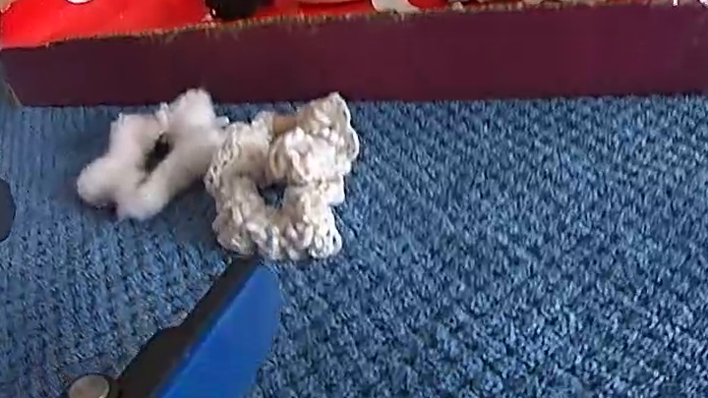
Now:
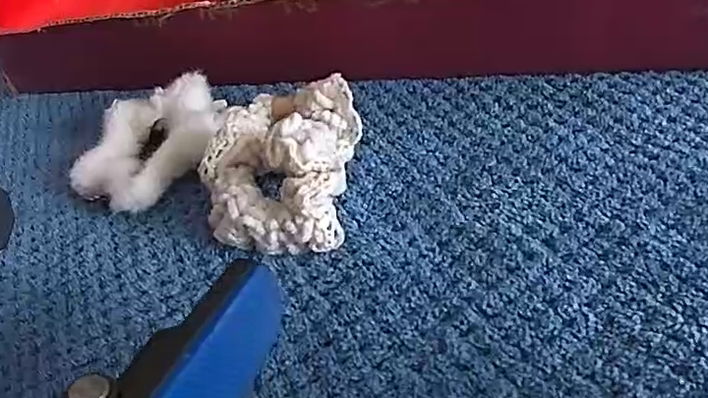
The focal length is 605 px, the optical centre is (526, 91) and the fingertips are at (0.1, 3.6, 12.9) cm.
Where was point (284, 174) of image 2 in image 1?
[286, 184]
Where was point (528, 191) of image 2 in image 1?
[514, 204]
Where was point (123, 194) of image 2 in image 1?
[129, 202]
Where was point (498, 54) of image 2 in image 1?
[487, 78]
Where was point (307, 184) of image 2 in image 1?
[308, 192]
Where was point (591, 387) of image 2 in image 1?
[571, 379]
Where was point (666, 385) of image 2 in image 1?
[641, 378]
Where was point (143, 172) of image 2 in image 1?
[148, 182]
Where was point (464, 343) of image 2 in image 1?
[454, 339]
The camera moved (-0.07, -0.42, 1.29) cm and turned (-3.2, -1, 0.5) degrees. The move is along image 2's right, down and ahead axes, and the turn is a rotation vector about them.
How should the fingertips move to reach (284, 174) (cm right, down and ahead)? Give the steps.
Same point in image 1: (286, 184)
Lens distortion: too large to triangulate
Depth by eye ≈ 17.6 cm
Right of the camera ≈ -7.5 cm
Down from the camera ≈ 2.6 cm
From the fingertips = (right, down, depth) - fingertips = (-7.5, 2.6, 17.6) - (0.1, 3.6, 12.9) = (-7.6, -1.0, 4.7) cm
Between the fingers? no
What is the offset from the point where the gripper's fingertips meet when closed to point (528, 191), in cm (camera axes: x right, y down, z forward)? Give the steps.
Same point in image 1: (514, 204)
Lens distortion: small
Without the rotation = (514, 204) rotated by (3.2, 1, -0.5) degrees = (525, 169)
Disparity in y = 169 - 191 = -22 px
Pixels from centre = 169 - 91 = 78 px
Depth = (focal length · move down - pixels from centre · move ahead) / disparity = (605 · (-0.42) - 78 · 1.29) / (-22) = (-254.1 - 100.62) / (-22) = -354.72 / (-22) = 16.1 cm
Right of the camera = (x - centre x) · depth / focal length = (528 - 526) · 16.1 / 605 = 0.1 cm
Down from the camera = (y - centre y) · depth / focal length = (191 - 91) · 16.1 / 605 = 2.7 cm
From the fingertips = (right, down, depth) - fingertips = (0.1, 2.7, 16.1) - (0.1, 3.6, 12.9) = (0.0, -0.9, 3.2) cm
Between the fingers? no
